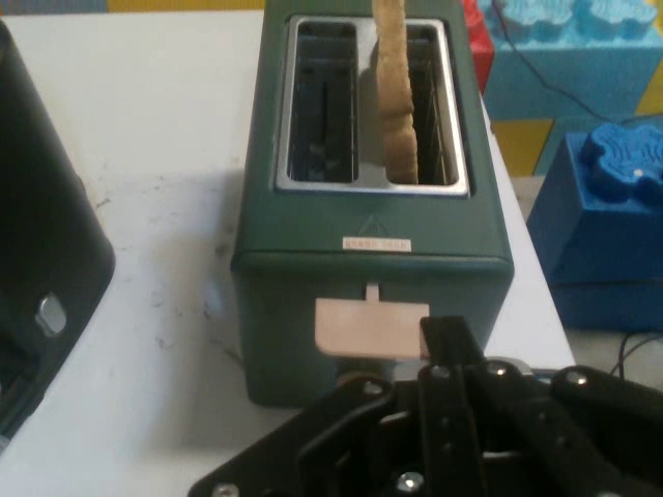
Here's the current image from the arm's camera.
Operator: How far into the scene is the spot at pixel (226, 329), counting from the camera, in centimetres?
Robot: roughly 42.6 centimetres
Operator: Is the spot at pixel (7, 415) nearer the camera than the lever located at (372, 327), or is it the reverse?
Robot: the lever located at (372, 327)
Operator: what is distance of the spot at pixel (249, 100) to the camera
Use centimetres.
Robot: roughly 57.2 centimetres
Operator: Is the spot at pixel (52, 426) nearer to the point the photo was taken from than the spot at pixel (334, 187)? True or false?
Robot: false
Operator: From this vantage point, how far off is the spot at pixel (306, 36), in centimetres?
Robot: roughly 38.6 centimetres
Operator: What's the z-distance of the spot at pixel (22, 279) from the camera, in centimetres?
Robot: roughly 35.0 centimetres
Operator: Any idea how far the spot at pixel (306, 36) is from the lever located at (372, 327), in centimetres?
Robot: roughly 20.4 centimetres
